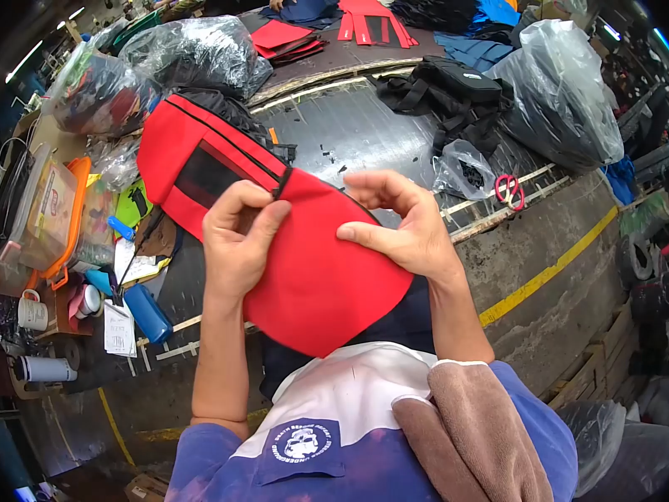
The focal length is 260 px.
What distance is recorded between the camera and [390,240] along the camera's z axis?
0.253 meters

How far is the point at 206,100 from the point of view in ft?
1.550

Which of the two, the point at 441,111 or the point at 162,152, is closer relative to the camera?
the point at 162,152

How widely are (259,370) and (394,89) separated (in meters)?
0.836

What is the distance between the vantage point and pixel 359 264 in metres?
0.288

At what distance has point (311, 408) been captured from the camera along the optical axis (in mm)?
299

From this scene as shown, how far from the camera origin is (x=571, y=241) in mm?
1299

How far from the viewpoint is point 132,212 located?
553 millimetres

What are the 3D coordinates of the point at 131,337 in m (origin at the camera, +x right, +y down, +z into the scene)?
(-0.507, 0.206, 0.460)

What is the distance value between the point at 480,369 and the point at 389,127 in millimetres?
615

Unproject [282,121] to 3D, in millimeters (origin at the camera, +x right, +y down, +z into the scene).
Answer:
(-144, -362, 641)

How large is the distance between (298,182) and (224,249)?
0.328 feet

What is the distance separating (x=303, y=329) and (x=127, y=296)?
1.456 ft

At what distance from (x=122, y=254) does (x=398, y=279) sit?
70.1 centimetres

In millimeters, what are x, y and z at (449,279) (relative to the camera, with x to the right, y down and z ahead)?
(127, 31, 263)

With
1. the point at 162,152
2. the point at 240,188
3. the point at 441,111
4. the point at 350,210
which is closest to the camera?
the point at 240,188

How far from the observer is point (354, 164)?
1.928 ft

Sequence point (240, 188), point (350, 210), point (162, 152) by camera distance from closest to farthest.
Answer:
point (240, 188)
point (350, 210)
point (162, 152)

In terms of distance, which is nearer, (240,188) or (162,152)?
(240,188)

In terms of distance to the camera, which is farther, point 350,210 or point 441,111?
point 441,111

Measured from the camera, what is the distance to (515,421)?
14.7 cm

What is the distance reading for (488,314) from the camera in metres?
1.164

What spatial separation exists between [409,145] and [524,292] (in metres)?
1.223
